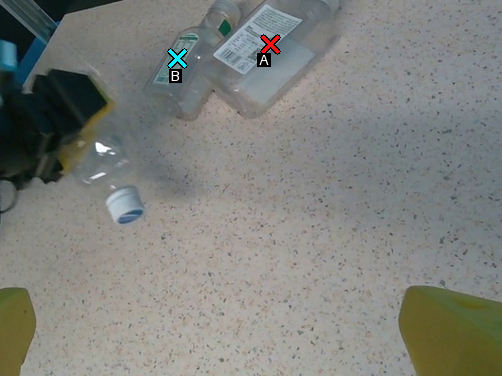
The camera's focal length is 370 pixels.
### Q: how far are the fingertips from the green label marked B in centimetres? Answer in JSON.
{"result_cm": 38}

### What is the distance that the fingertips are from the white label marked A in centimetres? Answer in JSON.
{"result_cm": 34}

